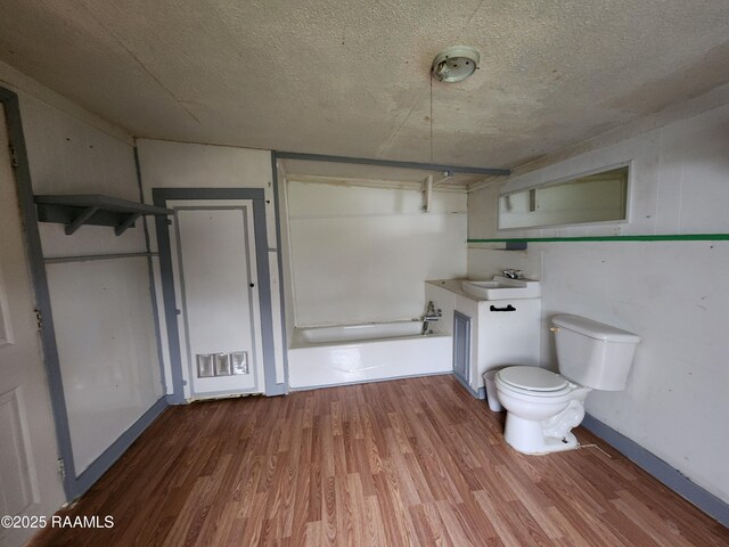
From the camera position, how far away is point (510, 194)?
260 centimetres

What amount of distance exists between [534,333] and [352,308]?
5.82 feet

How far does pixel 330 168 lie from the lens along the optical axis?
2.50 meters

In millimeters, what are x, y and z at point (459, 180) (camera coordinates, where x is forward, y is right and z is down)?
(2969, 1056, -1031)

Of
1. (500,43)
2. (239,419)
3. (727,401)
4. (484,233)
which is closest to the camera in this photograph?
(500,43)

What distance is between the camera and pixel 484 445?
5.56 ft

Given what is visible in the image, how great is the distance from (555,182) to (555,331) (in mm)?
1177

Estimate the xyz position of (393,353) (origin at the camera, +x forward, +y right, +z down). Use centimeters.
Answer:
(248, 27, 74)

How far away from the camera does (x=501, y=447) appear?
167cm

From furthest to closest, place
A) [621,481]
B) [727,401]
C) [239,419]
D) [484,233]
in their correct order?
[484,233] > [239,419] > [621,481] > [727,401]

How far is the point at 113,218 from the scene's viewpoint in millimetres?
1697

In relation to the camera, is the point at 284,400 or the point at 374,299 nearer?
the point at 284,400

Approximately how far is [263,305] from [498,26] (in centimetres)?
210

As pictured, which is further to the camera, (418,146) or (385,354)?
(385,354)

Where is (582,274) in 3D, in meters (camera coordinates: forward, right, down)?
(1.87, 1.52, 0.00)

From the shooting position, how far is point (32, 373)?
1.20 meters

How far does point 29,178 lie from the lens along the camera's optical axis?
1205mm

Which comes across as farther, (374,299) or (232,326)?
(374,299)

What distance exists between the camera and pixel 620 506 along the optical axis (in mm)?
1302

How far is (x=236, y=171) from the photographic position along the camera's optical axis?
206 cm

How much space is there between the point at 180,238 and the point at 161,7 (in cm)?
155

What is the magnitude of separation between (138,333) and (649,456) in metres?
3.27

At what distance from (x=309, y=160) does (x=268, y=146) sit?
0.34m
